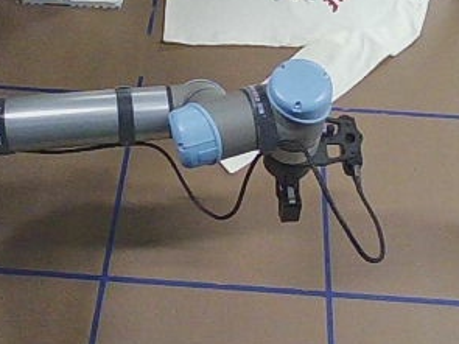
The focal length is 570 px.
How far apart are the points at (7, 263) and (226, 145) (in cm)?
58.5
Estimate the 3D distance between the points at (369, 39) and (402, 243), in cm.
49.5
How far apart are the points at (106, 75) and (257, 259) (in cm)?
53.2
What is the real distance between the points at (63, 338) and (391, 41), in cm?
94.5
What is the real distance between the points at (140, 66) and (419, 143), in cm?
62.6
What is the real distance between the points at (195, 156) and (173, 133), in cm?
3.7
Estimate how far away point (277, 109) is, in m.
0.664
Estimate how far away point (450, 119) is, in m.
1.221
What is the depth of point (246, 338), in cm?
96.3
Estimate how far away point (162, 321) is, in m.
0.980
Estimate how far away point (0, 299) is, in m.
1.002
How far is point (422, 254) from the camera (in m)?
1.052
